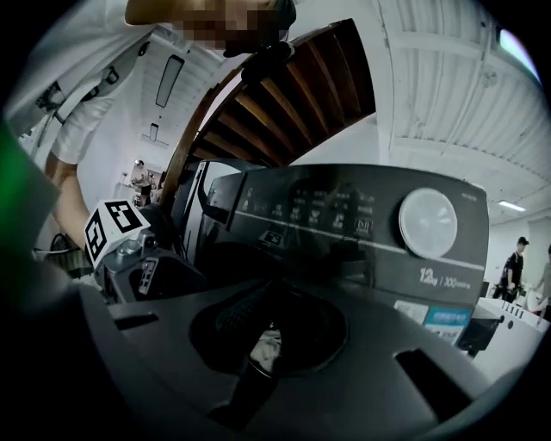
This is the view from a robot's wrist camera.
sensor-to-wooden stair underside at [284, 96] distance: 1.1 metres.
range to the spot at pixel [182, 121]: 2.3 metres.
camera depth of the spot at pixel [361, 240]: 0.1 metres.
